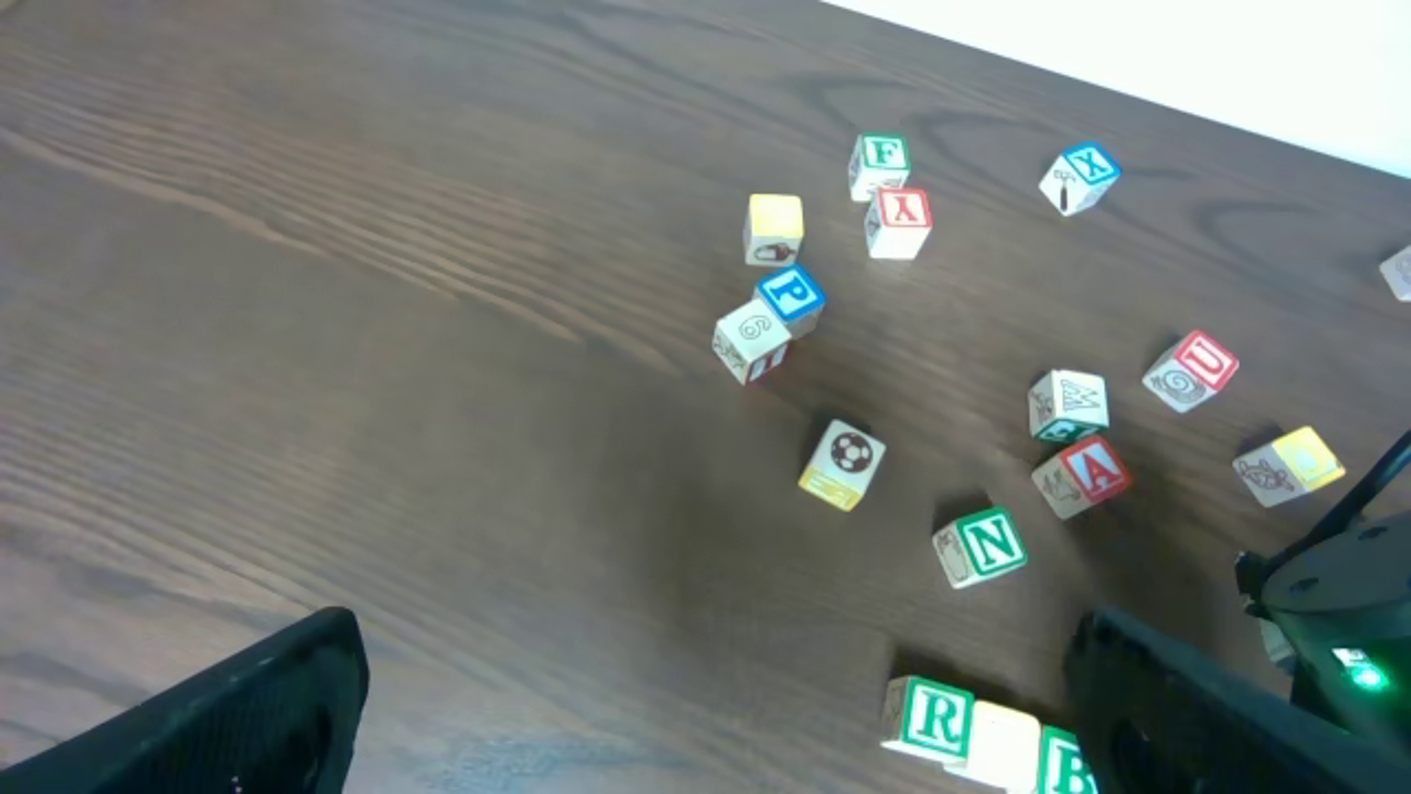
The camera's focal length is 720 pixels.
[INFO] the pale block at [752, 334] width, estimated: 4 cm
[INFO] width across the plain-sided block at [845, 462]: 3 cm
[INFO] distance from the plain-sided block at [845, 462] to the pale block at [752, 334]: 8 cm
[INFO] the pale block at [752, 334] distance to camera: 38 cm
